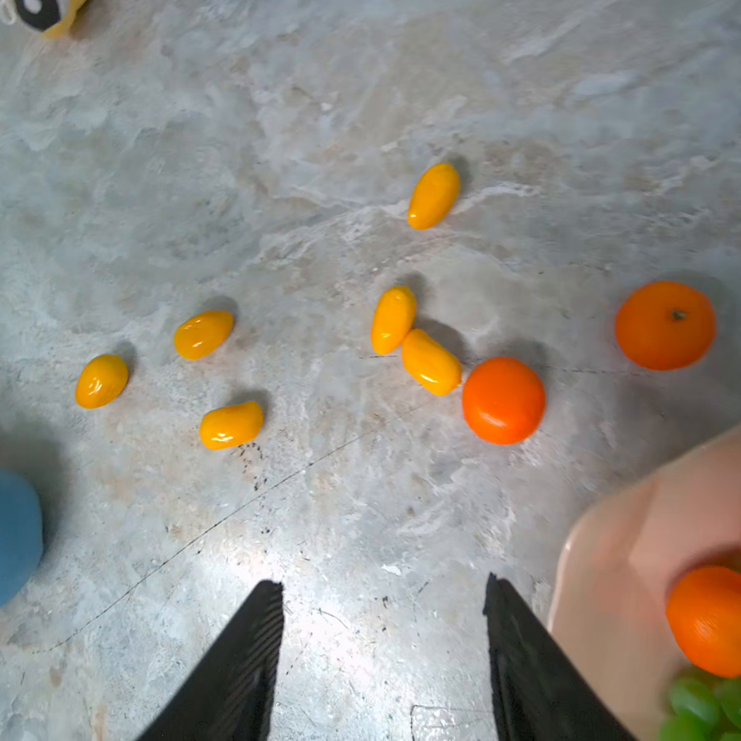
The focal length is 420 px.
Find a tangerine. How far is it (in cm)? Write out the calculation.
Location: (665, 322)
Edges: (665, 281), (665, 370)
Size in the image = 370 − 281 = 89 px
True size ≈ 4.1 cm
Distance = focal length × true size ÷ size in the image = 420 × 4.1 ÷ 89 = 19.3 cm
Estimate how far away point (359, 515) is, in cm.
24.7
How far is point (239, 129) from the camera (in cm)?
29.2
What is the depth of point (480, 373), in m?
0.219
